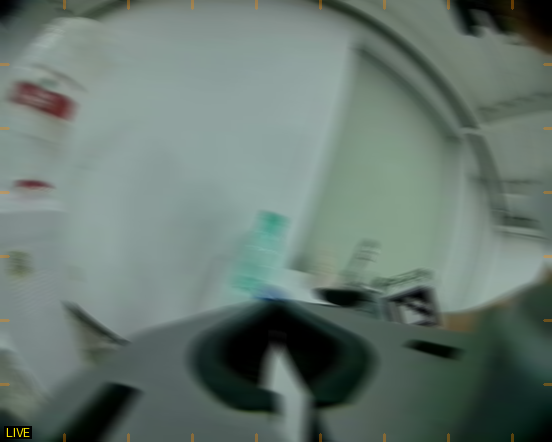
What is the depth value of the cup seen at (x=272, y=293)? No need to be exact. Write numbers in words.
thirty-two centimetres
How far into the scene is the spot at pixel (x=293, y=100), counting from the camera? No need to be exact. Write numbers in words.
fifty-four centimetres
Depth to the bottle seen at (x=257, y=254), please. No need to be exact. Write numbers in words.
forty centimetres
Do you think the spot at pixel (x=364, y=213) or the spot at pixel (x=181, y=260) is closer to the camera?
the spot at pixel (x=181, y=260)
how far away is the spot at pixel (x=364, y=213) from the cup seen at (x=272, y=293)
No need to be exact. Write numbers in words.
seventy-five centimetres
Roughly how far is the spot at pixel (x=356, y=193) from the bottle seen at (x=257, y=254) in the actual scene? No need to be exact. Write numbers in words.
sixty-nine centimetres
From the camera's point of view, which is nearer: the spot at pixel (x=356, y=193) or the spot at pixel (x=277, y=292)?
the spot at pixel (x=277, y=292)
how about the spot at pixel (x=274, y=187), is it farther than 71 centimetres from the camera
no
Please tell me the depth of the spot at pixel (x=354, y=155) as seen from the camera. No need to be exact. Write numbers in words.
seventy-eight centimetres
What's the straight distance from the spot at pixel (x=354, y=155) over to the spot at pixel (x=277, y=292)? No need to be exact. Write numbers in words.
eighty-four centimetres
